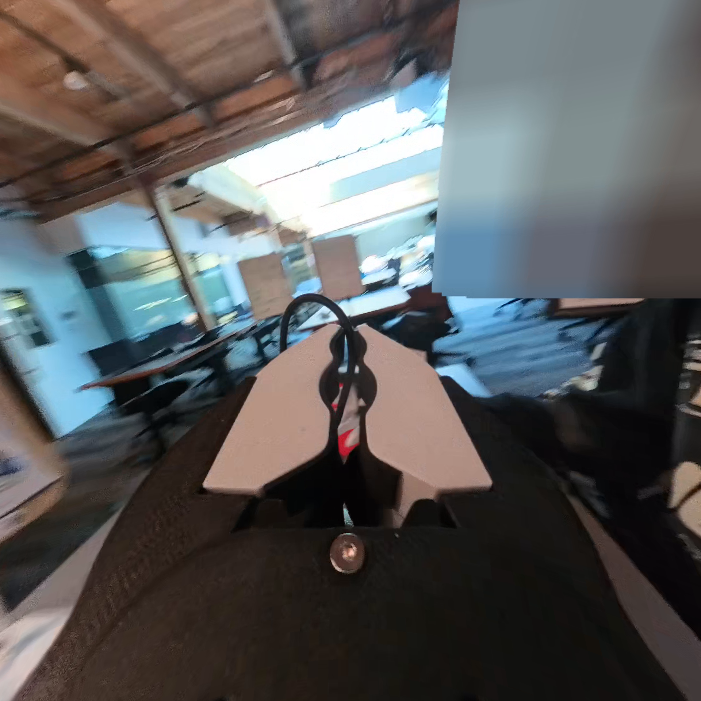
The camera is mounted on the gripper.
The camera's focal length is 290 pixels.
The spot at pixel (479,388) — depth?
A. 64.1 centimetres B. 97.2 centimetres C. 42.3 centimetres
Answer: A
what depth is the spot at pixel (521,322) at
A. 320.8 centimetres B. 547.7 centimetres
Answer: A
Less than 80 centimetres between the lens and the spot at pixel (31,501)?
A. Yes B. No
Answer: A
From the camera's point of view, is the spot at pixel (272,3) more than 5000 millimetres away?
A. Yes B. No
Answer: B
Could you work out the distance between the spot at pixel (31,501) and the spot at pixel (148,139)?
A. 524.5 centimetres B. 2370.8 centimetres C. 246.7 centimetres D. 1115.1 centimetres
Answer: A
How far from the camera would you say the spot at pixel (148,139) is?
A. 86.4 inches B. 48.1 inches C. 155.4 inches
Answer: C
